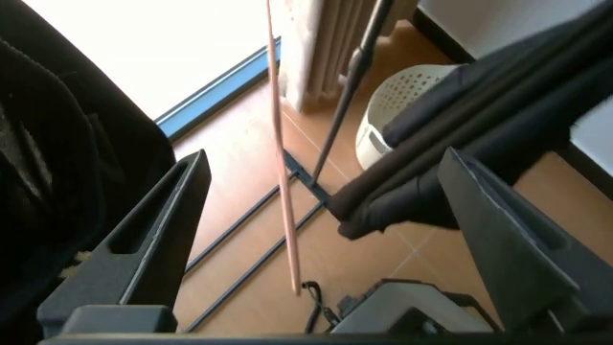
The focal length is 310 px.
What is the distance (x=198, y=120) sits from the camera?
1262mm

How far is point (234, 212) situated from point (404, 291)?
2.107 feet

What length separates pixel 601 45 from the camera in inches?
11.70

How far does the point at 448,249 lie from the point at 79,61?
122.3 cm

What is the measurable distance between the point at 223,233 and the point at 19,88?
3.145ft

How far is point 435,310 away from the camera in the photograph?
897 millimetres

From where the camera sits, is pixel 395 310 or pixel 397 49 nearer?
pixel 395 310

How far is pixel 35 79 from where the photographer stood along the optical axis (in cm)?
21.6

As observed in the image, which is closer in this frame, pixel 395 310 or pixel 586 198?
pixel 395 310

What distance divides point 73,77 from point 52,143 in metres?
0.094

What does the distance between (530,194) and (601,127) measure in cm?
33.4

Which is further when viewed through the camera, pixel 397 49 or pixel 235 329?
pixel 397 49

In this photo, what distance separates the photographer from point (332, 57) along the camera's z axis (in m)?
1.075

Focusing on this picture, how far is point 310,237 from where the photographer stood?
1.150 m

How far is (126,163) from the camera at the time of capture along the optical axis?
1.162 feet

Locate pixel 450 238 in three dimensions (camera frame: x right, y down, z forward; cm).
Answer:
(56.4, 24.9, 118.5)

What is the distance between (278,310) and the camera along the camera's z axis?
1.069 m

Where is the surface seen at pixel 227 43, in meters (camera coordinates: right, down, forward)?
(-0.317, -0.544, 1.310)

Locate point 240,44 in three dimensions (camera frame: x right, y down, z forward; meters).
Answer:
(-0.267, -0.554, 1.343)

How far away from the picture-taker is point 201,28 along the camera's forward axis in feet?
3.929
